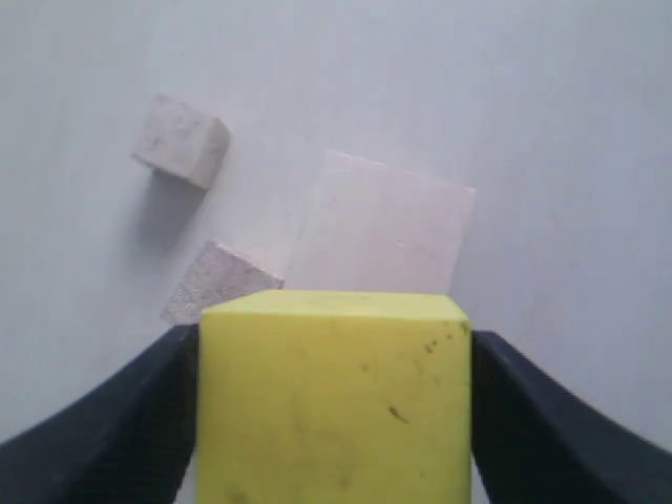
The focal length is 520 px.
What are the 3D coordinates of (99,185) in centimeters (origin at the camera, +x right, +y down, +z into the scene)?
(-15.2, -2.8, 33.8)

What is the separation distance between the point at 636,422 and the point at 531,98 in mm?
215

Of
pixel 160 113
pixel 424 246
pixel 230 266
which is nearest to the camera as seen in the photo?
pixel 424 246

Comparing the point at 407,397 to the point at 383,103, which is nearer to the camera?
the point at 407,397

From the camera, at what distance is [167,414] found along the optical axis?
0.298 ft

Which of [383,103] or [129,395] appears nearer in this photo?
[129,395]

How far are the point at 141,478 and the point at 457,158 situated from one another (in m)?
0.295

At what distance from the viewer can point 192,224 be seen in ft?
1.100

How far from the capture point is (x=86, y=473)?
6.4 centimetres

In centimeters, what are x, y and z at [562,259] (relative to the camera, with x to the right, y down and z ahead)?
(14.6, 2.0, 33.3)

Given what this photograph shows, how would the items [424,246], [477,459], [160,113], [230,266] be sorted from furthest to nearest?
[160,113]
[230,266]
[424,246]
[477,459]

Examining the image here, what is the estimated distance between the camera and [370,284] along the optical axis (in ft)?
0.829

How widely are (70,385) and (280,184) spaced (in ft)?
0.594

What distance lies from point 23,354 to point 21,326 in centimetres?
1.8

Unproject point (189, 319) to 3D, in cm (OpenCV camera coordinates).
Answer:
(-7.8, 4.9, 28.0)

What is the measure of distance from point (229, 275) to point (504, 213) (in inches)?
7.08

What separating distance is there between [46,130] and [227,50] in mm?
129

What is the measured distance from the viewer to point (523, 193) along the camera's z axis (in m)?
0.338

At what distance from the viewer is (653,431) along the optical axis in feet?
1.059

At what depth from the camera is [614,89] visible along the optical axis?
0.346 meters

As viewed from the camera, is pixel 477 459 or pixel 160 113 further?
pixel 160 113

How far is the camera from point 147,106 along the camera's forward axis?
13.53 inches

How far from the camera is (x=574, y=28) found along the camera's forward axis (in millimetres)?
350
